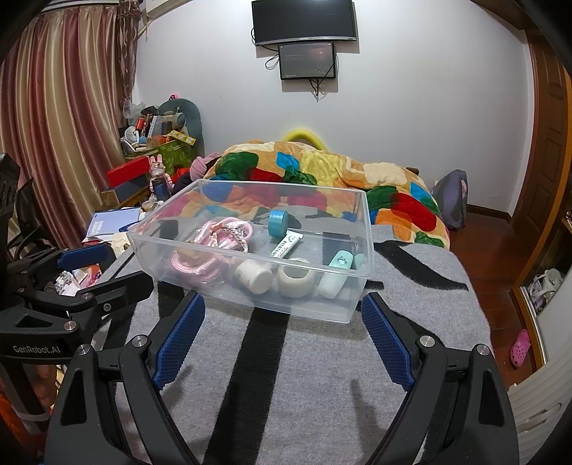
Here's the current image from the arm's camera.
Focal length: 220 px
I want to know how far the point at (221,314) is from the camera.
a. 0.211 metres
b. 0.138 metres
a. 0.211 metres
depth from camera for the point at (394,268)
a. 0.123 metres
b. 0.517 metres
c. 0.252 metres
c. 0.252 metres
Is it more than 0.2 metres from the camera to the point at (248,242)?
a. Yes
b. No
a. Yes
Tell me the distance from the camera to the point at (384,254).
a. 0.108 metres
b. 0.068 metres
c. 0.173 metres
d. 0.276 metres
d. 0.276 metres
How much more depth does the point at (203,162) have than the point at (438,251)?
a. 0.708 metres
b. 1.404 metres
a. 0.708 metres
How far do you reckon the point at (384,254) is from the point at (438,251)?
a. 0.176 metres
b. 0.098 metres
b. 0.098 metres
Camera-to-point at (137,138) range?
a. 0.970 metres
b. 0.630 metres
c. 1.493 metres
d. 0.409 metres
c. 1.493 metres
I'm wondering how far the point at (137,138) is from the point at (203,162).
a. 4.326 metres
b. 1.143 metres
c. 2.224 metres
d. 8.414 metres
b. 1.143 metres
